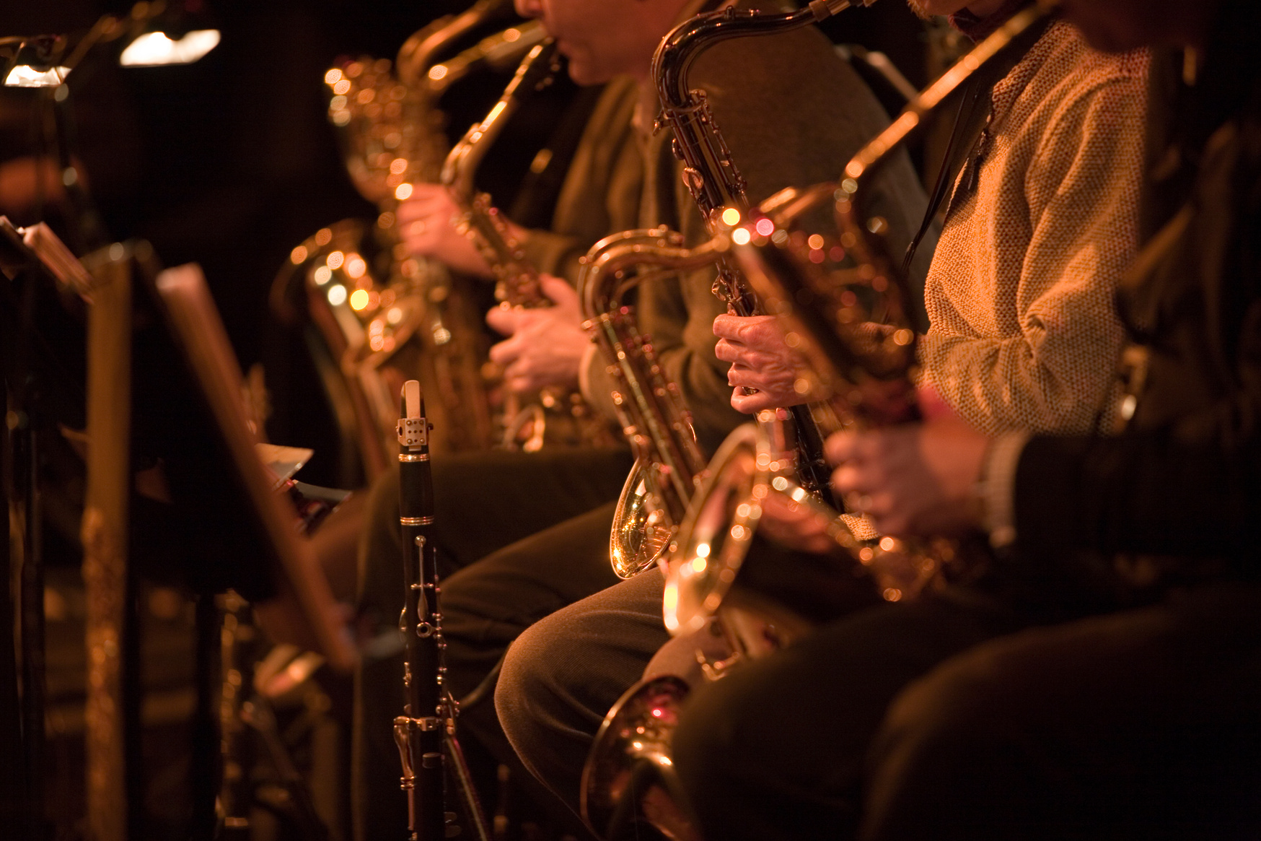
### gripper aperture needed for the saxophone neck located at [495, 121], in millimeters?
25

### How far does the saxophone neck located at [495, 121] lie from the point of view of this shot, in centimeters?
225.2

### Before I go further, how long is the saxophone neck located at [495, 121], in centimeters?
22.0

